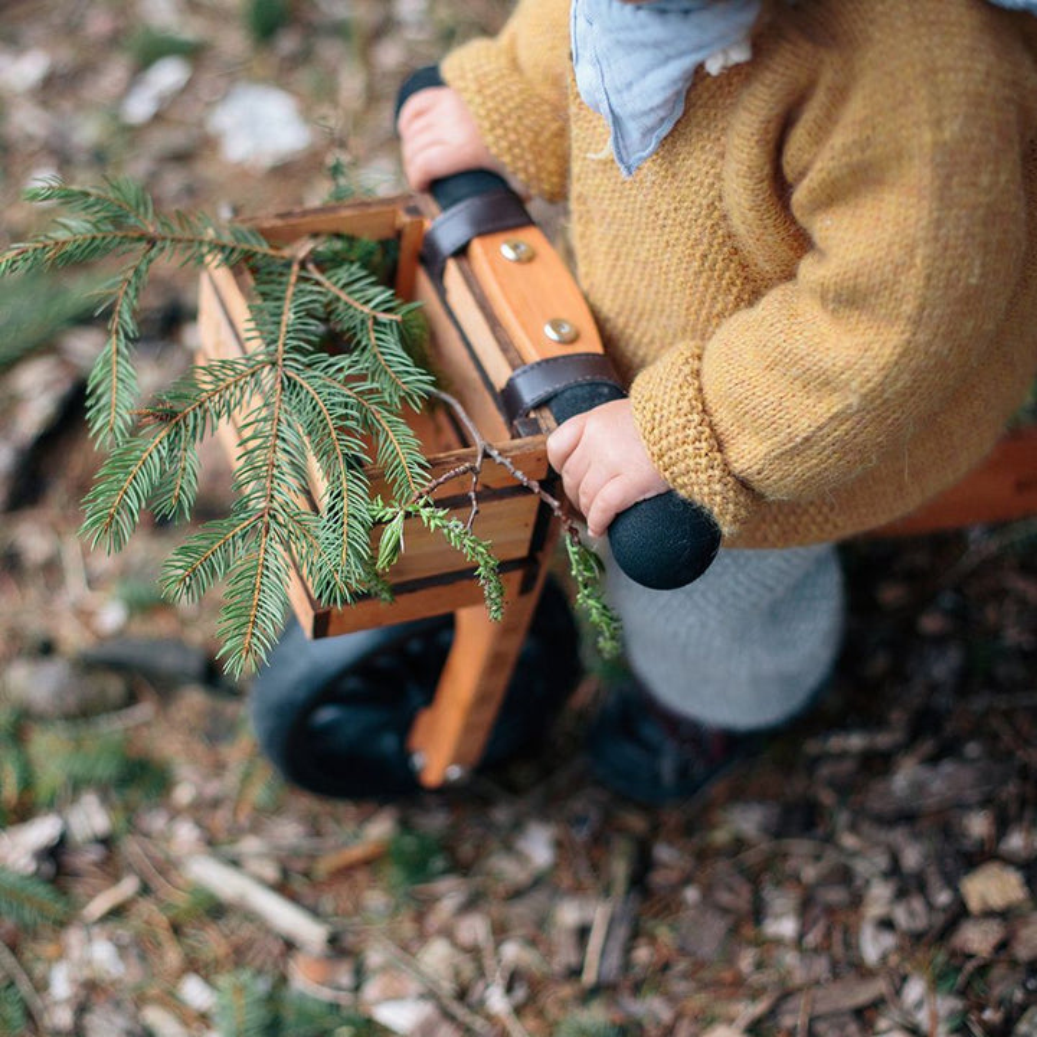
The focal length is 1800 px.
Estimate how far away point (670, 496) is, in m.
0.765
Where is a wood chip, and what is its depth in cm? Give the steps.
Pixel: (259, 902)
Endpoints: (186, 860), (330, 944)
Apparent size = sqrt((330 - 186)^2 + (944 - 860)^2) = 167 px
Physical size ≈ 10.0 cm
Distance = focal length * physical size / apparent size = 1800 * 10.0 / 167 = 107.8 cm
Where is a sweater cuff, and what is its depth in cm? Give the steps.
Pixel: (687, 438)
Endpoints: (651, 363), (735, 536)
Apparent size = sqrt((735 - 651)^2 + (536 - 363)^2) = 192 px
Physical size ≈ 8.1 cm
Distance = focal length * physical size / apparent size = 1800 * 8.1 / 192 = 75.9 cm
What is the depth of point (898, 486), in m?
0.838
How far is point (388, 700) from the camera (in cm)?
107.5
